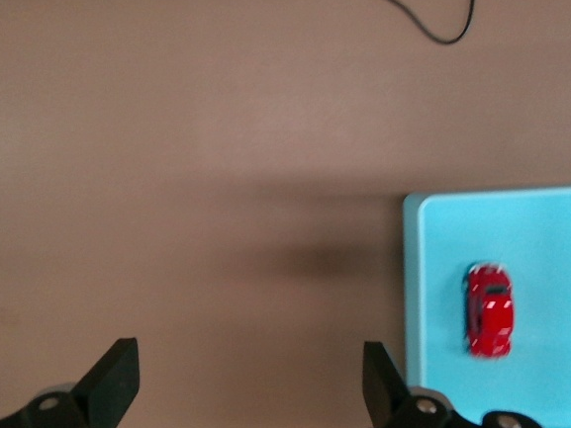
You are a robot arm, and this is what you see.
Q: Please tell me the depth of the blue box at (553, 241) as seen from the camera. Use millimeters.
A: 436mm.
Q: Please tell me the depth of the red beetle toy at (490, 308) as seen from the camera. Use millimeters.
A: 416mm.
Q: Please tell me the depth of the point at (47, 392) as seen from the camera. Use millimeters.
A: 110mm.
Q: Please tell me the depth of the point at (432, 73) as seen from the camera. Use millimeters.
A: 416mm.
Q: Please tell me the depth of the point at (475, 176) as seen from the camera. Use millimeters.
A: 430mm.
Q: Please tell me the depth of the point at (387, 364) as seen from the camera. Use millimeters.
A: 128mm.
